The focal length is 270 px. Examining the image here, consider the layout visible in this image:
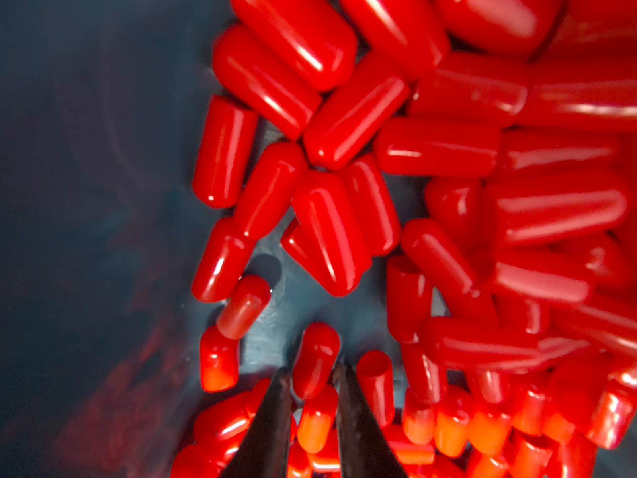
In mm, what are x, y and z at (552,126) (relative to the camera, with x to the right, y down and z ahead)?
(47, -21, 54)

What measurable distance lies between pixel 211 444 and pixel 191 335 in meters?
0.041

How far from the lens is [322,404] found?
0.292ft

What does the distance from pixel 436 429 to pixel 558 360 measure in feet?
0.139

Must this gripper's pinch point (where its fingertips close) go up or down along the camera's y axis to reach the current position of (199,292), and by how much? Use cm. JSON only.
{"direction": "up", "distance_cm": 3.5}

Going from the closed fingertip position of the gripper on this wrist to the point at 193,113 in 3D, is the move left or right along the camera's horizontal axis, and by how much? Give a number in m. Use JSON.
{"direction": "left", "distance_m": 0.024}

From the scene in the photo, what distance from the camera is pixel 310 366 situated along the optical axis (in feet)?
0.274

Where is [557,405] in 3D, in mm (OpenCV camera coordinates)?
(72, 47, 84)

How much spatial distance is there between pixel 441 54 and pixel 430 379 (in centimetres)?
7.7

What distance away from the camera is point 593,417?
0.084m

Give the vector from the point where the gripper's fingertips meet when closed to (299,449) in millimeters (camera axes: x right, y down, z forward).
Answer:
(-5, 26, 8)

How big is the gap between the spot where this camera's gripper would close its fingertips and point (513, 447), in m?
0.075

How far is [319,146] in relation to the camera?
56 mm

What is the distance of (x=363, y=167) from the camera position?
59mm

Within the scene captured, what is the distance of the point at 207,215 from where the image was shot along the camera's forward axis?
0.069 meters

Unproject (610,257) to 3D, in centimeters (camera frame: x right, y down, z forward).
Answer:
(6.8, 0.4, 6.5)

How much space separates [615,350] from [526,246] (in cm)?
3.9

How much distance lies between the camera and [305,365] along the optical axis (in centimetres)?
8.5

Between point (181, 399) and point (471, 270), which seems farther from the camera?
point (181, 399)

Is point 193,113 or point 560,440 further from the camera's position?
point 560,440

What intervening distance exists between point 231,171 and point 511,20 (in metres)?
0.059

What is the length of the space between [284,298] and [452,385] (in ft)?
0.211

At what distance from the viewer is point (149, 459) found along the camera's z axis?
76 mm

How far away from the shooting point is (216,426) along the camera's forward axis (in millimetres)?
95

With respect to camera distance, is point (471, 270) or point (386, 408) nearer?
point (471, 270)
